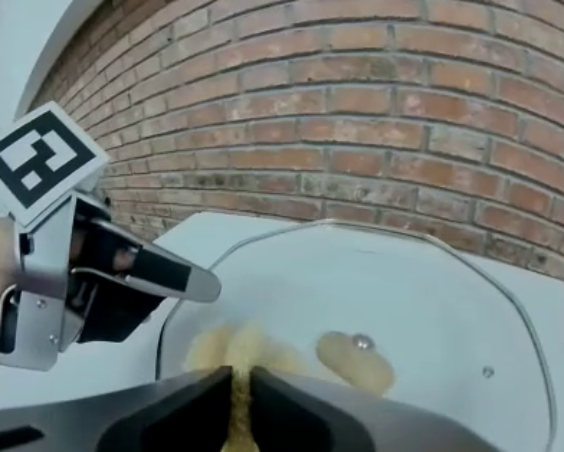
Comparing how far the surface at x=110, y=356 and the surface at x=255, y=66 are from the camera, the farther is the surface at x=255, y=66.
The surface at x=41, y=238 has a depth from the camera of 64 mm.
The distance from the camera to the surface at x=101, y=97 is 614 mm.
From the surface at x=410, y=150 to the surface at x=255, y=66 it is 351 mm.
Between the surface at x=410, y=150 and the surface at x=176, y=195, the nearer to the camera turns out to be the surface at x=410, y=150.
